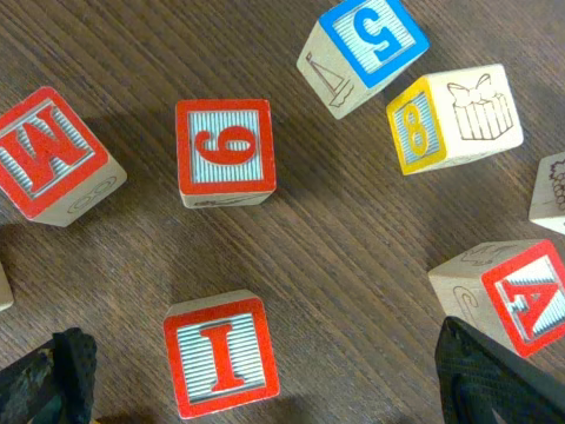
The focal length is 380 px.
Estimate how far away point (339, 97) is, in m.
0.145
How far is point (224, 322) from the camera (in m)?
0.112
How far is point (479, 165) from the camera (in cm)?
16.3
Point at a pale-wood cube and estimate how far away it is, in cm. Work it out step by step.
Pixel: (503, 286)
Endpoints: (481, 243), (536, 350)
Size in pixels = sqrt((536 - 481)^2 + (350 - 243)^2) = 120 px
Real size ≈ 4.2 cm
Distance from the camera = focal length * real size / size in pixels = 380 * 4.2 / 120 = 13.3 cm
